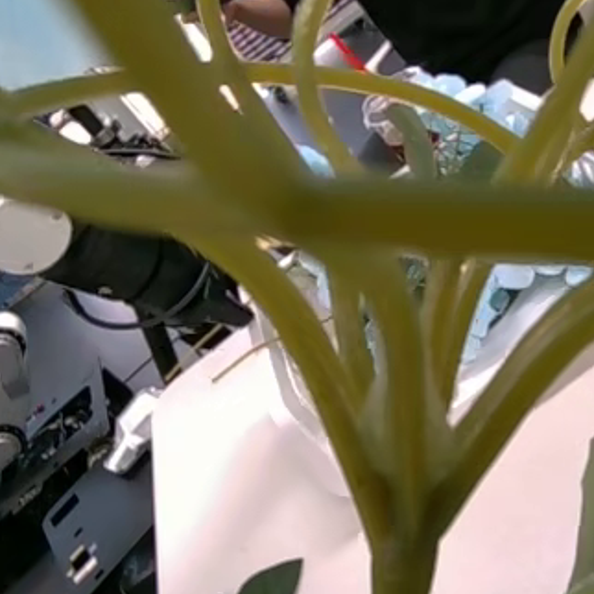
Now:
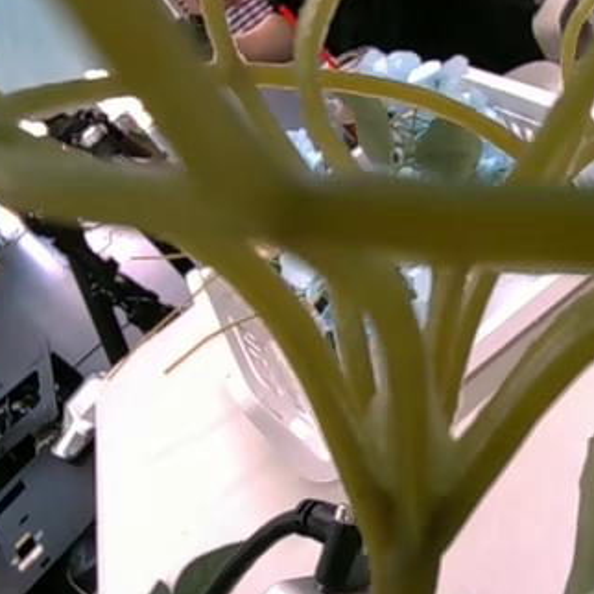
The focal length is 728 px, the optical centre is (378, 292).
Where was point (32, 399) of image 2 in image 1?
[84, 414]
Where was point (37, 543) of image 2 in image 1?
[91, 555]
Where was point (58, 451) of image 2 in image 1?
[110, 465]
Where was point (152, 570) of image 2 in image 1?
[209, 585]
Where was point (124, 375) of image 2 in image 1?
[176, 390]
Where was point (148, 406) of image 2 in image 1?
[203, 424]
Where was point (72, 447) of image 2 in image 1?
[124, 461]
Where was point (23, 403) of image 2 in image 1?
[75, 418]
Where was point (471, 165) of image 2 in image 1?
hidden
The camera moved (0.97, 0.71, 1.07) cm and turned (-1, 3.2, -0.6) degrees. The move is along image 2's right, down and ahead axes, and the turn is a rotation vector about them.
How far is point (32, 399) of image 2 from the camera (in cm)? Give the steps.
Same point in image 1: (84, 414)
Lens distortion: small
With the camera's turn undone = (84, 414) rotated by (1, -3.2, 0.6) degrees = (35, 400)
Disparity in x = 35 - 32 = 3 px, too small to triangulate
Estimated depth ≈ 245.6 cm
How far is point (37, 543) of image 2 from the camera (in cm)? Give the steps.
Same point in image 1: (91, 555)
Lens distortion: small
With the camera's turn undone = (91, 555) rotated by (1, -3.2, 0.6) degrees = (42, 544)
Disparity in x = 42 - 37 = 5 px, too small to triangulate
Estimated depth ≈ 185.2 cm
